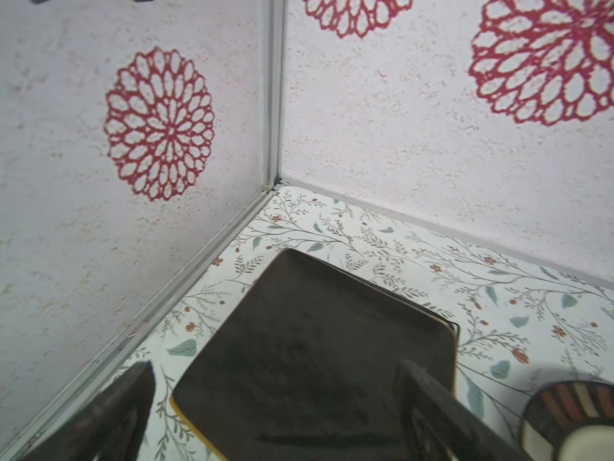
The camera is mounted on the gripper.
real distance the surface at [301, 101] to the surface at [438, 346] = 42 cm
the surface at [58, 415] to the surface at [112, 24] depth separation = 5 cm
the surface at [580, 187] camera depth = 42 cm
